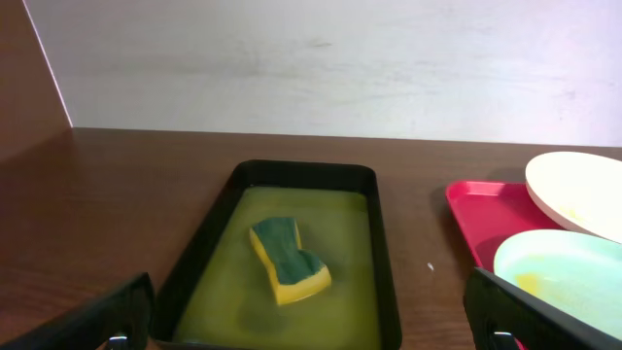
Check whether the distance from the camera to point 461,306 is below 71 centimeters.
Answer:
yes
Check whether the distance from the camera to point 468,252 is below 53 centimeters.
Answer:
yes
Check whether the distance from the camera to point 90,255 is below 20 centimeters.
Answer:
no
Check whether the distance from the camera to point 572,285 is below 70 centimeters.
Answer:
yes
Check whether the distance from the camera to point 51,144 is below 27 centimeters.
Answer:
no
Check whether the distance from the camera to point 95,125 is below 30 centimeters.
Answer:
no
